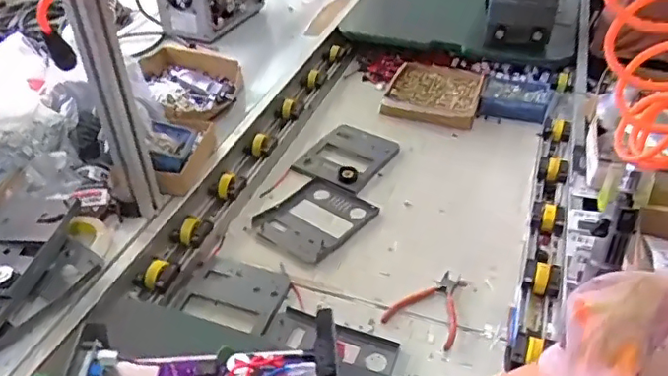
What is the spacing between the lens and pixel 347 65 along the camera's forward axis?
1.52m

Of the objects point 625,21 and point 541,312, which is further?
point 541,312

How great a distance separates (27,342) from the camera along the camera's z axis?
2.415 ft

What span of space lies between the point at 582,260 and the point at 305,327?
41.6 cm

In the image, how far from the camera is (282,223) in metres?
1.05

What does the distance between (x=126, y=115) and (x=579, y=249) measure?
27.07 inches

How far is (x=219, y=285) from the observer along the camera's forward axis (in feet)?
2.97

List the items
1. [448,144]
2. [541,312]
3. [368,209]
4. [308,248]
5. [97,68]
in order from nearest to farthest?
1. [97,68]
2. [541,312]
3. [308,248]
4. [368,209]
5. [448,144]

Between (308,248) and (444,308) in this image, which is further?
(308,248)

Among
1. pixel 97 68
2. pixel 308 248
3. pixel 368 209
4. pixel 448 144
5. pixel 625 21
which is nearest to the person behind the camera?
pixel 625 21

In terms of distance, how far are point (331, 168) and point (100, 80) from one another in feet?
1.64

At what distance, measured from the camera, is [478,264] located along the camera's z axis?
96.8cm

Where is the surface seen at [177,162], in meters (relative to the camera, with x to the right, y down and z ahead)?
(-0.261, -0.042, 0.965)

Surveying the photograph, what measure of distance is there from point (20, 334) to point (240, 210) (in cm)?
41.2

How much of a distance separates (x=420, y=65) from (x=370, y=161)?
454 millimetres

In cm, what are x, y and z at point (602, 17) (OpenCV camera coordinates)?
(76.0, -48.4, 163.6)

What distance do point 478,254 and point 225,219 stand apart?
444mm

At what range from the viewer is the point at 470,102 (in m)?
1.38

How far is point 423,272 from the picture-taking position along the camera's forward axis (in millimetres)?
967

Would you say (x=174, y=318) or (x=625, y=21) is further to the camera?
(x=174, y=318)

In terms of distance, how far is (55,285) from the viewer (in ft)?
2.61

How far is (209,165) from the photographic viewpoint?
3.467 ft

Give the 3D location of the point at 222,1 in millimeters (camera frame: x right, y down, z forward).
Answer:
(-281, -470, 1454)
